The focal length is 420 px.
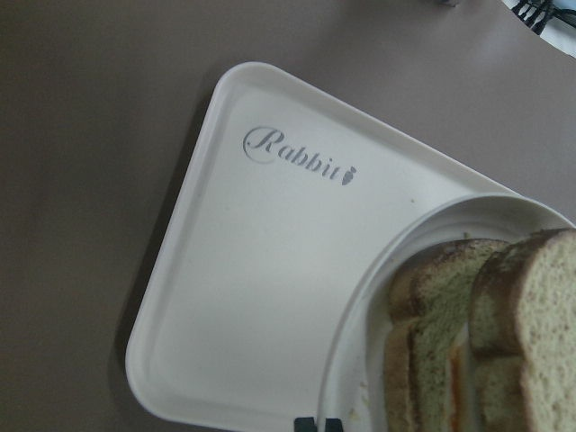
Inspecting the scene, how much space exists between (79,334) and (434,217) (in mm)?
193

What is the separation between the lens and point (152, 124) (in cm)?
25.7

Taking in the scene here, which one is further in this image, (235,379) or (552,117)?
(552,117)

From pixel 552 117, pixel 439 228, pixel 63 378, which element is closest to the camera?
pixel 439 228

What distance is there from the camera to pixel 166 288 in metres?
0.242

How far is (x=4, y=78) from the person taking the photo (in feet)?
0.745

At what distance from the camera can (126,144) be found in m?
0.249

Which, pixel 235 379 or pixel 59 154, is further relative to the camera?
pixel 235 379

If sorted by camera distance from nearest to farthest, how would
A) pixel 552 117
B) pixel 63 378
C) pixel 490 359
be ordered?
pixel 490 359, pixel 63 378, pixel 552 117

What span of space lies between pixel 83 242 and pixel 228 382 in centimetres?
11.7

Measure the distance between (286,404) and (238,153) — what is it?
0.164 metres

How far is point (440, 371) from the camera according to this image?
0.159 meters

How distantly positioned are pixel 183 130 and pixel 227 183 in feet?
0.140

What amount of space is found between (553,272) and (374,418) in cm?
8.8

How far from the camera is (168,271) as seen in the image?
24.3cm

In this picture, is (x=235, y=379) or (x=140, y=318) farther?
(x=235, y=379)

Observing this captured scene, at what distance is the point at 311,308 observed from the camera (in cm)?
28.2

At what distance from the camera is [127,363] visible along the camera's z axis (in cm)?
22.3

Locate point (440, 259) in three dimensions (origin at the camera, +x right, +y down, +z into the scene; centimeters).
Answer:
(6.5, 1.8, 17.9)

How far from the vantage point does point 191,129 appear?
10.48 inches

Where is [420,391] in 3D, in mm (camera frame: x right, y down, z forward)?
(50, 66, 160)

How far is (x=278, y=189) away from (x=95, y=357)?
14.8cm

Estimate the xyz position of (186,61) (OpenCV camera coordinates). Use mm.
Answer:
(-66, -102, 271)
